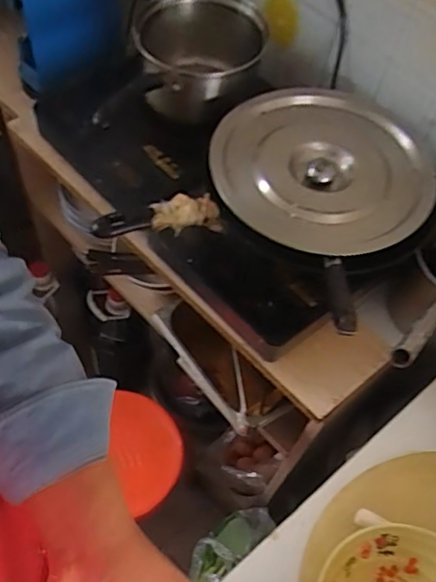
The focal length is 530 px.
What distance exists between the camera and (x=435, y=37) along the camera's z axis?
79.7 centimetres

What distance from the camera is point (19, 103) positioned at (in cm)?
102.6

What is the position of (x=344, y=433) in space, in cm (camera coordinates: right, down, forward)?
(23.1, 26.5, 95.5)

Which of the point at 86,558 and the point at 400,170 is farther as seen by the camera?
the point at 400,170

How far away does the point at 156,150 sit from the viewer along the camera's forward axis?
86.5cm

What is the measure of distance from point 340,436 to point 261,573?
41.8 cm

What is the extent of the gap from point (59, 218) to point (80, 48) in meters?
0.272

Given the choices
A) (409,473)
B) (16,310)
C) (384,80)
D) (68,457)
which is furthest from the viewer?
(384,80)

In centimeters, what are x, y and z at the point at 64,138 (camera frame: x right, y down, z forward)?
(-24.0, -21.4, 90.7)

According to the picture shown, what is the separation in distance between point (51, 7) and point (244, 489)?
34.26 inches

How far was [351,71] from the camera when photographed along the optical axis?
35.25 inches

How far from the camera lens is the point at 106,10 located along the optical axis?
94.1cm

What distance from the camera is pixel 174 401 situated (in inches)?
48.85

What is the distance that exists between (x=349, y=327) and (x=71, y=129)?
56.3 cm

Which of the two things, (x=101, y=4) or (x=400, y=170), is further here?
(x=101, y=4)

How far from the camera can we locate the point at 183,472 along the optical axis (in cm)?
125.9

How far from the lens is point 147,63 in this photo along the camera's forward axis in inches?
32.09

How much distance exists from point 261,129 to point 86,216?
0.362m

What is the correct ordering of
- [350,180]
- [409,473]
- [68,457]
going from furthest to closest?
[350,180], [409,473], [68,457]

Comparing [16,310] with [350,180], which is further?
[350,180]

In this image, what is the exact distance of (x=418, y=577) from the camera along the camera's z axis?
0.538 meters

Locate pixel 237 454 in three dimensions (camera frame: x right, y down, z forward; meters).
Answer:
(0.045, 0.372, 1.155)

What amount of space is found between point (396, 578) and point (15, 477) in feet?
1.483
